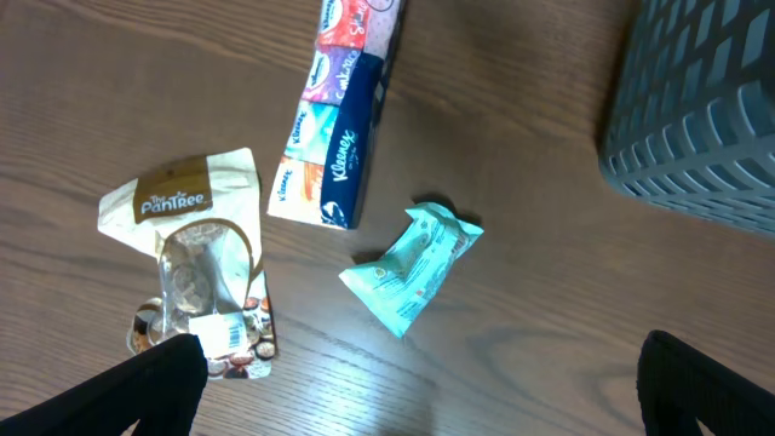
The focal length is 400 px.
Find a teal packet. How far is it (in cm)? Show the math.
Position in the image: (396, 282)
Endpoints: (368, 308), (456, 220)
Apparent size = √((456 − 368)² + (308 − 220)²) = 124 px
True size ≈ 11.5 cm
Distance = focal length × true size / apparent size = 400 × 11.5 / 124 = 37.1 cm
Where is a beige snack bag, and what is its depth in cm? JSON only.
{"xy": [182, 213], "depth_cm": 36.1}
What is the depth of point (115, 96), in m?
0.415
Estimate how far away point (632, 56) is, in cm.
35.2
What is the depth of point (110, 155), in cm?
41.1
